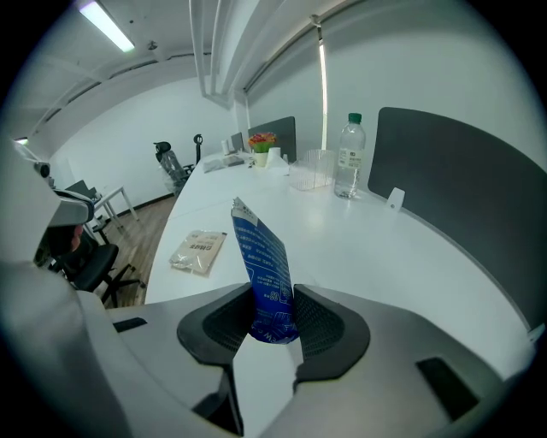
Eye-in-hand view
Q1. depth of the blue packet at (262, 275)
(in millimetres) Number only.
A1. 97

Q2. What is the depth value of the point at (203, 129)? (in millimetres) Number only.
A2. 2206

Q3. Depth check: is the point at (329, 136) in front of the point at (268, 190) from the camera's point of view? True or false?
A3. False.

Q4. What distance is the point at (187, 129) from the camera at? (in millimetres) Number only.
A4. 2059

Q5. Say how far the point at (187, 129) is from the blue packet at (262, 275). (in millimetres) Number only.
A5. 3287

Q6. the depth at the point at (367, 135)? (in millimetres) Number only.
A6. 490

Q7. Which one's nearer, the point at (166, 292) or the point at (310, 109)?
A7. point at (166, 292)

